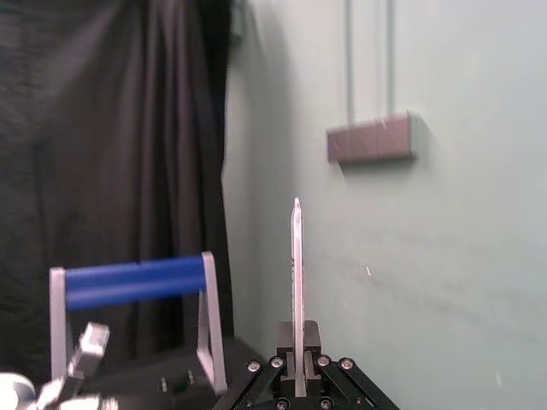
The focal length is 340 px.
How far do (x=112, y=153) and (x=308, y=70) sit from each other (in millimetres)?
759

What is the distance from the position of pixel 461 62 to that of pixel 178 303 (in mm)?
1097

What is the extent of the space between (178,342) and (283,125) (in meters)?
0.858

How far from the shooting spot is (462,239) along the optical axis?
661 mm

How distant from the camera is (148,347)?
1.149 m

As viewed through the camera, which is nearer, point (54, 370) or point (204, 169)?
point (54, 370)

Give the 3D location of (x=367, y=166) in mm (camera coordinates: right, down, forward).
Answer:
(230, -111, 858)

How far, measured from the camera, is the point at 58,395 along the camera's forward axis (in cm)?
40.3

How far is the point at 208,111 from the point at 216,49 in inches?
14.78

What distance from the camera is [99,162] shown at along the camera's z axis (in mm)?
1216

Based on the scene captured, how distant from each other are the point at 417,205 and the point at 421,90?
248 mm

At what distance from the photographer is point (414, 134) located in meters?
0.733

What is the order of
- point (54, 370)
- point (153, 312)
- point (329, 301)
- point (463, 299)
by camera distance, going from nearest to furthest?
point (54, 370)
point (463, 299)
point (329, 301)
point (153, 312)

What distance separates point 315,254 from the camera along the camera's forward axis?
105.5 cm

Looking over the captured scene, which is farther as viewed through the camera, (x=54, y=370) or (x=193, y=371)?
(x=193, y=371)

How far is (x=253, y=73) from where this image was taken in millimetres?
1307

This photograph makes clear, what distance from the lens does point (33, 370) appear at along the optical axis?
3.908 feet

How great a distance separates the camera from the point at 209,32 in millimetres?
1262

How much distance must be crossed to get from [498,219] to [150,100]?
3.522ft

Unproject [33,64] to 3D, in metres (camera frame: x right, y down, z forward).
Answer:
(-0.843, -0.507, 1.156)

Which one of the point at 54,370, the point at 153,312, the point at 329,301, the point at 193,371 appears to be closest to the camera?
the point at 54,370

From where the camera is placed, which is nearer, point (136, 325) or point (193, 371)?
point (193, 371)

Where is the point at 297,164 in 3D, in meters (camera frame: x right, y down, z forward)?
(0.066, -0.151, 1.108)
